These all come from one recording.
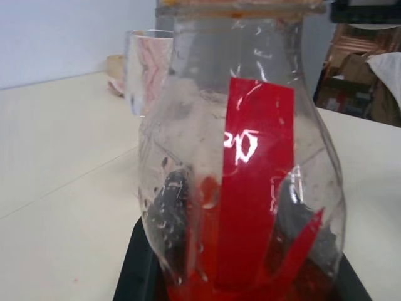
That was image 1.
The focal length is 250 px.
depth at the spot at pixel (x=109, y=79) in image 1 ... 25.7 inches
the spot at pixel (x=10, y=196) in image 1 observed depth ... 10.6 inches
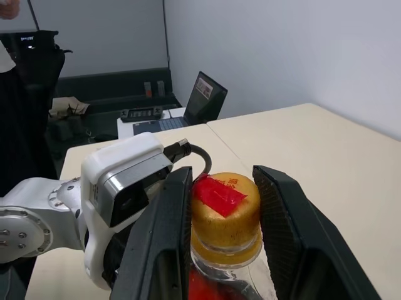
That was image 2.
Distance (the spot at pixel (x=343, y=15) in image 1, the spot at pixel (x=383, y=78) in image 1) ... 52.1 inches
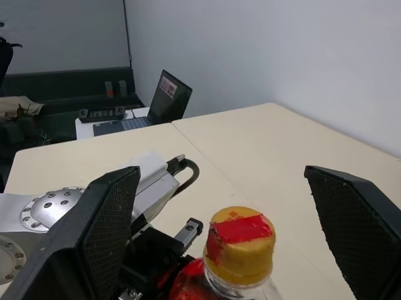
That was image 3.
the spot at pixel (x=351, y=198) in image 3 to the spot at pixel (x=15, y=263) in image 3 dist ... 8.5 inches
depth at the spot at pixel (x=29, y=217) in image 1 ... 9.7 inches
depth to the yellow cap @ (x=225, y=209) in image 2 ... 3.3 inches
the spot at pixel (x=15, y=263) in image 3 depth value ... 6.9 inches
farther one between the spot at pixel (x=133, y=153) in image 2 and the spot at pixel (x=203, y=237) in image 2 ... the spot at pixel (x=133, y=153) in image 2
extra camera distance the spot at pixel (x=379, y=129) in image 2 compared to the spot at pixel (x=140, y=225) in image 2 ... 22.0 inches
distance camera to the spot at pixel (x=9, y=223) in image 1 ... 9.4 inches
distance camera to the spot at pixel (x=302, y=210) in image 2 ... 2.7 inches
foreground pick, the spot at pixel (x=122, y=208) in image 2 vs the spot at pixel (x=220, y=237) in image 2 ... the spot at pixel (x=220, y=237) in image 2
